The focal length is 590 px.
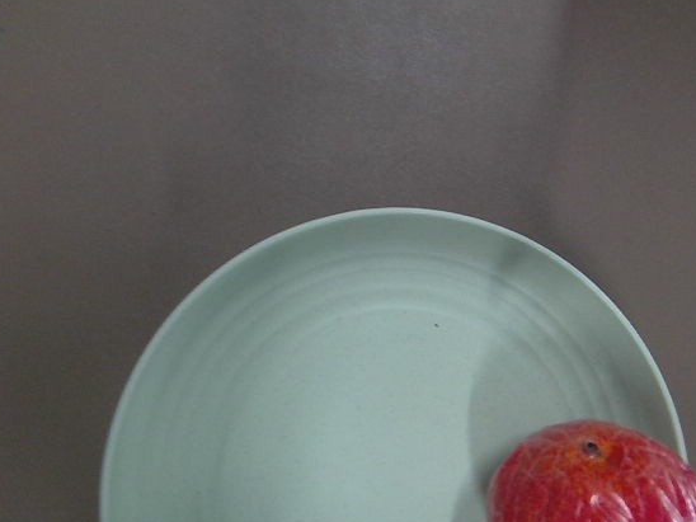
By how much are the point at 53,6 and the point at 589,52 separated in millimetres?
254

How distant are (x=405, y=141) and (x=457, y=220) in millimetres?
54

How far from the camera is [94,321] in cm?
26.9

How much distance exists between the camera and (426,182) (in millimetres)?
276

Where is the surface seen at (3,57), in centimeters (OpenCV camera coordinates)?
(-15.9, -9.4, 27.6)

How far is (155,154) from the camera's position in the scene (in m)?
0.274

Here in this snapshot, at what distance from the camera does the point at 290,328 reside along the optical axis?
256 millimetres

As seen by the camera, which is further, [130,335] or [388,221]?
[130,335]

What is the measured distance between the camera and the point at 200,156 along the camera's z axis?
0.901ft

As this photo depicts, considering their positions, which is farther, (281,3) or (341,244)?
(281,3)

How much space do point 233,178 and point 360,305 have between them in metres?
0.084

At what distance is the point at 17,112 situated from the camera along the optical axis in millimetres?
274

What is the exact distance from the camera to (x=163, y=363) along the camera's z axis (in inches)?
9.71

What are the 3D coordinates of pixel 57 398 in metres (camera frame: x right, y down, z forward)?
(-0.131, 0.062, 0.267)

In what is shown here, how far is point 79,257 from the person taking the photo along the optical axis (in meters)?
0.271

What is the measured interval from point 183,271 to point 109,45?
111 mm

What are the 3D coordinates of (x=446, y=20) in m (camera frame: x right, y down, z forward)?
(0.047, -0.115, 0.281)

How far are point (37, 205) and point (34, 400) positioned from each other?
0.291ft

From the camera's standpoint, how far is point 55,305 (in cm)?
27.0

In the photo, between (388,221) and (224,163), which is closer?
(388,221)

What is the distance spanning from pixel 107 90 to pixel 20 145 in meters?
0.046
